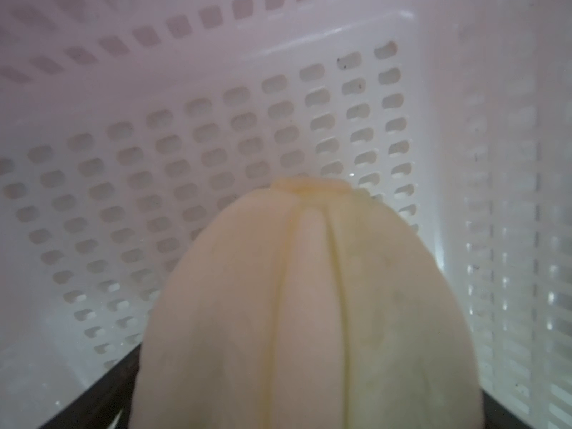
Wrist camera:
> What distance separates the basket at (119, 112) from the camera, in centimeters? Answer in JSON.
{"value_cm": 9.2}
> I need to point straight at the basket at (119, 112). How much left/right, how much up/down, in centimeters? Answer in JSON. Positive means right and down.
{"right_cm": -6.1, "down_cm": -7.8}
